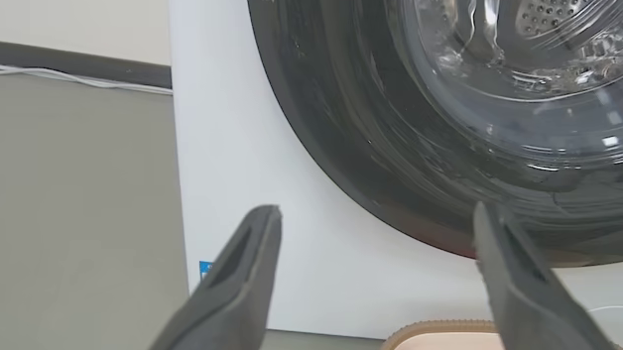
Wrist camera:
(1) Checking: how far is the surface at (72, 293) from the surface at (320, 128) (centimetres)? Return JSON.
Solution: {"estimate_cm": 44}
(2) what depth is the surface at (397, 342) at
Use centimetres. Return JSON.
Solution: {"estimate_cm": 46}
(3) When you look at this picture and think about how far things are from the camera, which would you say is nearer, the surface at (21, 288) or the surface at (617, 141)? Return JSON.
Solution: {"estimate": "surface at (617, 141)"}
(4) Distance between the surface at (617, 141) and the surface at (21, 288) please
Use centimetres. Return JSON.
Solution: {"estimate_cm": 68}
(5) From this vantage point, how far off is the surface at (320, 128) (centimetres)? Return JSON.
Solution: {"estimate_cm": 36}
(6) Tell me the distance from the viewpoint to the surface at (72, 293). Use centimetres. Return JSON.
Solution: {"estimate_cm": 64}
